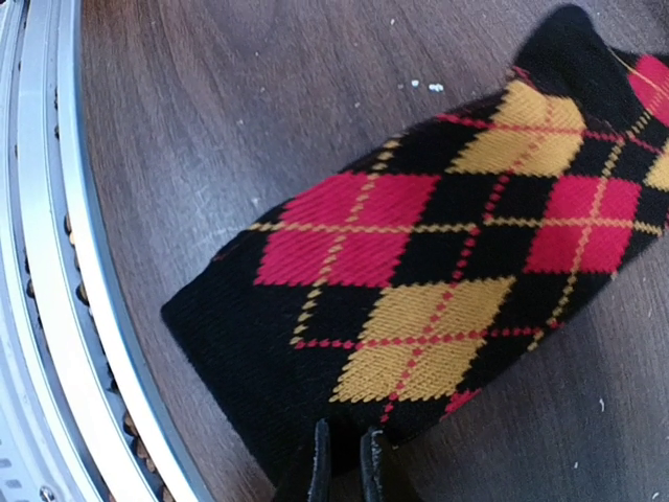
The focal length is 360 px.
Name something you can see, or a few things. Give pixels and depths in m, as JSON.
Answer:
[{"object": "sock", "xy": [439, 261], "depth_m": 0.094}, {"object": "metal rail", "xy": [42, 261], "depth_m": 0.106}]

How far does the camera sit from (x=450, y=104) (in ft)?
0.35

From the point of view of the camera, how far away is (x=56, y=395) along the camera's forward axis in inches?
3.90

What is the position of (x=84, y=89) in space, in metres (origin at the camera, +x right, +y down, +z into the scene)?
(-0.111, -0.069, 0.115)

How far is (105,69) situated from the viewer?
11.6cm

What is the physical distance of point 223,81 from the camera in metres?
0.11

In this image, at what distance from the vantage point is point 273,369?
0.09 metres

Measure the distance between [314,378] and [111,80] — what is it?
13.9 centimetres

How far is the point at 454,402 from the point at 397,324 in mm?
30

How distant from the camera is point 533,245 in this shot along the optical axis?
0.306 feet

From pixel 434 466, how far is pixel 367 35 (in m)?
0.15

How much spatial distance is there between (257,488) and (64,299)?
0.10 m

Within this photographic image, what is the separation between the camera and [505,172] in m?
0.10

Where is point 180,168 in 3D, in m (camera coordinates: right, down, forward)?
(-0.053, -0.026, 0.108)

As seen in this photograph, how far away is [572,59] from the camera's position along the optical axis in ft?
0.34
